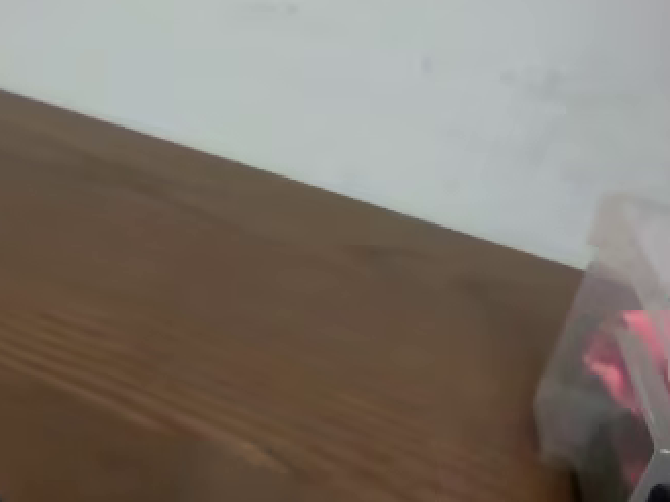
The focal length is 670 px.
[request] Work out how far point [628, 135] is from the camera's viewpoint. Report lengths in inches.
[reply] Approximately 22.9in.
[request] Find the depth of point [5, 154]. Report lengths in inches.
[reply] Approximately 20.8in.
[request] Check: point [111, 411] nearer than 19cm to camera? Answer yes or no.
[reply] No.
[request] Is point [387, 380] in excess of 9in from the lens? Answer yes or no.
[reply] Yes.
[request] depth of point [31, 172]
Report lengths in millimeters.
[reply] Approximately 513mm.
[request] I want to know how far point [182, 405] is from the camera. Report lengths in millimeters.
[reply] Approximately 339mm.
